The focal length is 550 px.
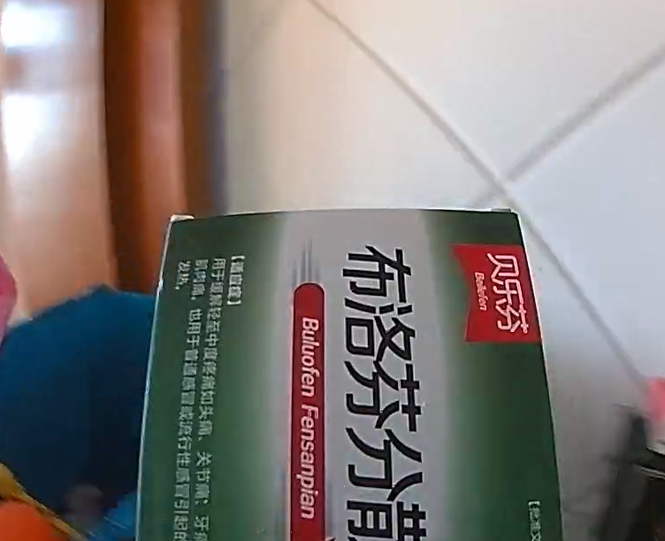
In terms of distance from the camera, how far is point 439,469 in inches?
3.76

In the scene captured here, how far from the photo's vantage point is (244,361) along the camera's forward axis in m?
0.109

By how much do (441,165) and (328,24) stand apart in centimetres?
24.8

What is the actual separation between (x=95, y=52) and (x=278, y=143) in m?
0.303

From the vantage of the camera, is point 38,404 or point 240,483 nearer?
point 240,483

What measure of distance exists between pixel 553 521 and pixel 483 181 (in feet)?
1.948

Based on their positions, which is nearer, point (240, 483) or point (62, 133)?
point (240, 483)

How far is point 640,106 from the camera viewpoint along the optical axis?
53.7cm

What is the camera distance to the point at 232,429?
101 millimetres

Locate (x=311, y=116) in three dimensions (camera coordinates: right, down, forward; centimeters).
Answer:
(-2.9, -21.3, 72.5)

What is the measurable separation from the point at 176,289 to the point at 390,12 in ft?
2.087

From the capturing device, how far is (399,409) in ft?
0.335

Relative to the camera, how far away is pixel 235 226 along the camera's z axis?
5.11 inches

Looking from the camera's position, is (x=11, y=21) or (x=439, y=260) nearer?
(x=439, y=260)

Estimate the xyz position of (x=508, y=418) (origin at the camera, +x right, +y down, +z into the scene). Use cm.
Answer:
(3.5, 2.8, 10.1)

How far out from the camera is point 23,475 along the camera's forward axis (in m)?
0.529

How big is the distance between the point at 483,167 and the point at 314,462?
1.963 feet

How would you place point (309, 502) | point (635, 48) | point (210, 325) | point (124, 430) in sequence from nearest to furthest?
point (309, 502)
point (210, 325)
point (635, 48)
point (124, 430)

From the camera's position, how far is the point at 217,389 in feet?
0.348

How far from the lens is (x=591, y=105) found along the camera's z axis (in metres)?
0.565

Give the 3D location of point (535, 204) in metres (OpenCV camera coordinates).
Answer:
(0.241, -0.088, 0.621)

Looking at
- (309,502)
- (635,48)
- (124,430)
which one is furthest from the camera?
(124,430)

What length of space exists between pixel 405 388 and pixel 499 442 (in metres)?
0.022
